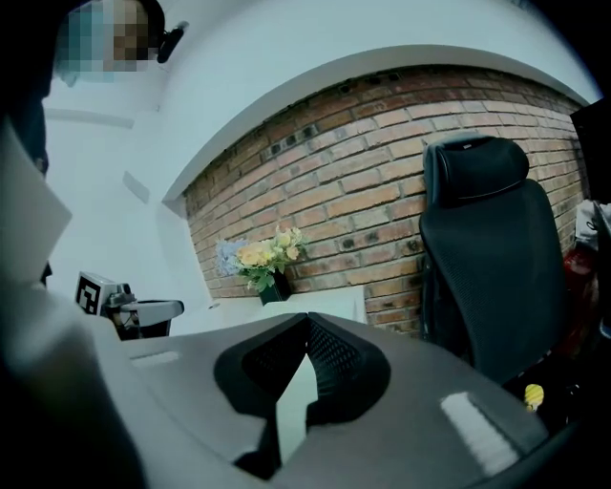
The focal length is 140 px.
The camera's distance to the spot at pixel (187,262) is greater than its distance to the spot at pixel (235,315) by 0.212 m.
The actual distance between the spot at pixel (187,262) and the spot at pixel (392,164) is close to 1.093 m.
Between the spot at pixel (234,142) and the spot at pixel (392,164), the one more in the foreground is the spot at pixel (392,164).
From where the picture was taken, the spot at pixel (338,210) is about 0.443 m away.
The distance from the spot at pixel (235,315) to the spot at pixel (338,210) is 0.552 m.
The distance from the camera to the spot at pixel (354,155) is 0.399 m.
